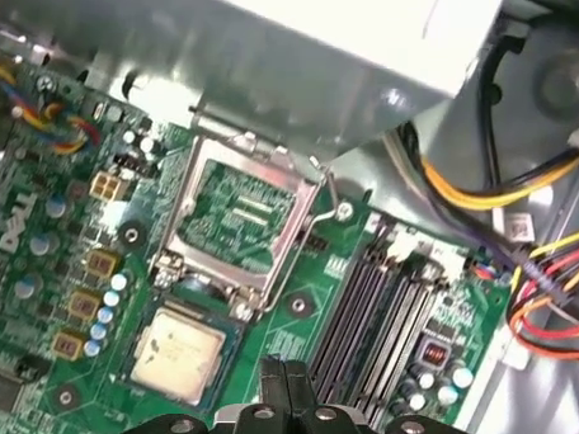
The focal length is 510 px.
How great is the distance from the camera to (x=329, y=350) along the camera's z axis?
8.09 inches

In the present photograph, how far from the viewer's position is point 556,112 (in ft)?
0.73

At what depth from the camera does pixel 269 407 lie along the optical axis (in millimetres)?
115

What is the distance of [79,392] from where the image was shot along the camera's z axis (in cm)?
20.6

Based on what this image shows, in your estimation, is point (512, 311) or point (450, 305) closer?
point (512, 311)

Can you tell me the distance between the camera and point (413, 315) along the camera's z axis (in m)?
0.21

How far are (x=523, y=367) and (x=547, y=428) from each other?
4.0cm

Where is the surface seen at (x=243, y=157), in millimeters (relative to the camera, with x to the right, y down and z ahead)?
(-17, -21, 178)

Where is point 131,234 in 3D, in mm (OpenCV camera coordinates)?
(-65, 7, 204)

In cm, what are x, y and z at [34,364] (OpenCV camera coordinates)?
(-10.7, 6.2, 20.4)

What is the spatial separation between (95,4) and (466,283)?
0.574 feet

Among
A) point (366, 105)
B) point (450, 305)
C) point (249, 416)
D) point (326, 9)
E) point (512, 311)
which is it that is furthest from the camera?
point (450, 305)

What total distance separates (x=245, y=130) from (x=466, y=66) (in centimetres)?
14.9

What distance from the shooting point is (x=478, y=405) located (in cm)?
22.6

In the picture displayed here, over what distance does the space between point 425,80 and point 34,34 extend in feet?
0.57

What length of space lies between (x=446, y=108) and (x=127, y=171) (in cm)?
13.7

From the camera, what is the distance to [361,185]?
21.8 centimetres

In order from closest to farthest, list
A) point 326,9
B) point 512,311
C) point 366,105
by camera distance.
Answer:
point 326,9 → point 366,105 → point 512,311

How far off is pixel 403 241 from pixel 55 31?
0.14 m

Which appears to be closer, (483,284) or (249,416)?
(249,416)

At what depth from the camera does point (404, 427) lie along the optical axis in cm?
10.7

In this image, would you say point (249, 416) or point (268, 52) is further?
point (249, 416)

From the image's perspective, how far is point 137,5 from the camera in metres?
0.09
